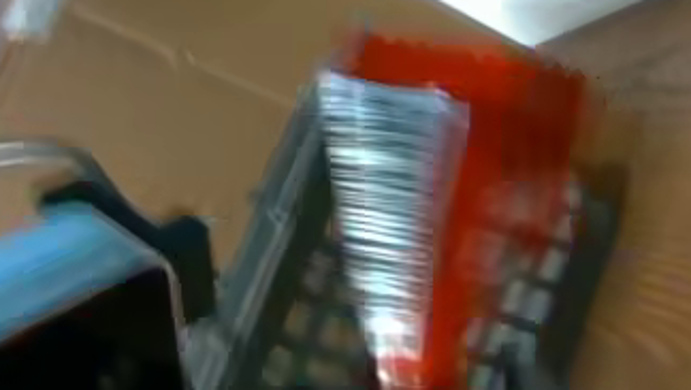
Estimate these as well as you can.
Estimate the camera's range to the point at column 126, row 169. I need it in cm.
roughly 94.8 cm
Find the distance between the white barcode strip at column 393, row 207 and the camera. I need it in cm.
roughly 8.5 cm
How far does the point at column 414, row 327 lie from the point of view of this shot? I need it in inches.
roughly 3.3 in
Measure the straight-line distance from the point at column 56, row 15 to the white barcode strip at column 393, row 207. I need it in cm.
roughly 95.6 cm
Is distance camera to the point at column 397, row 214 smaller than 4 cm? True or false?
false
